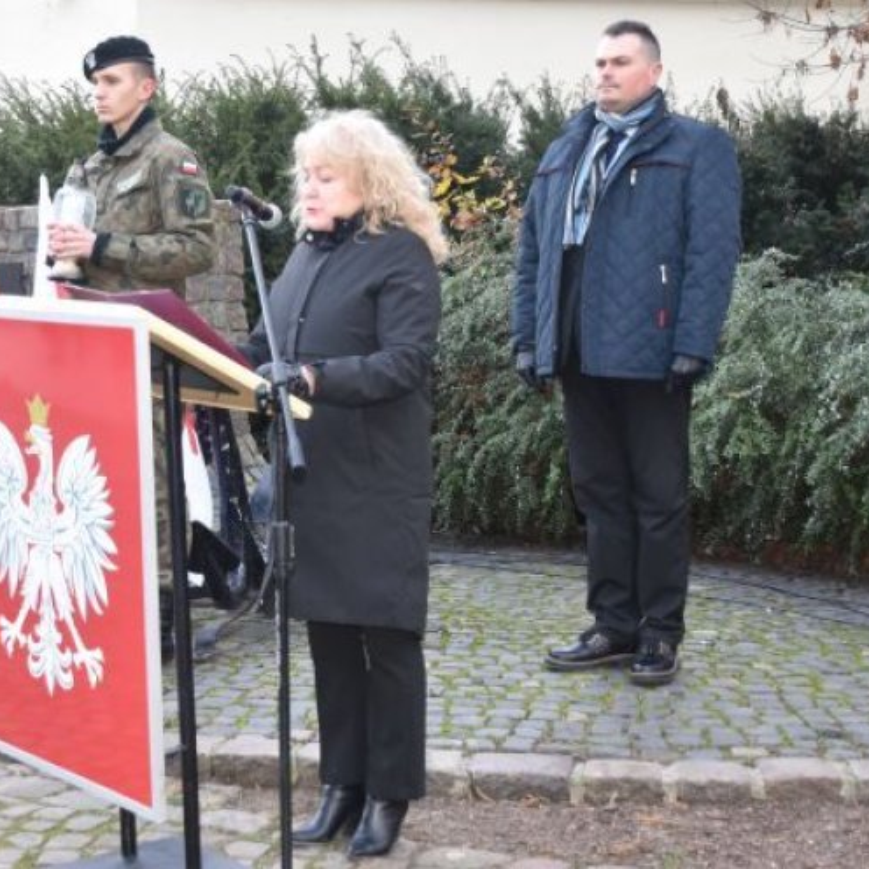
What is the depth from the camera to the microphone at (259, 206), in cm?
419.1
